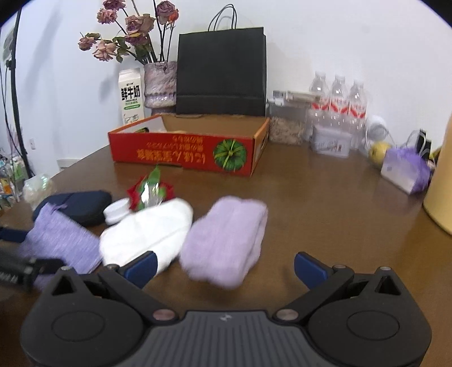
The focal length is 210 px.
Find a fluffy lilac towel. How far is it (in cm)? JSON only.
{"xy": [222, 245], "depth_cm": 16.8}
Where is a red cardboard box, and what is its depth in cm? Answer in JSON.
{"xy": [223, 143], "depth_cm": 34.1}
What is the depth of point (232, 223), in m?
0.186
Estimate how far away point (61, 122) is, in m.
0.841
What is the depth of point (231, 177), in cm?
36.3
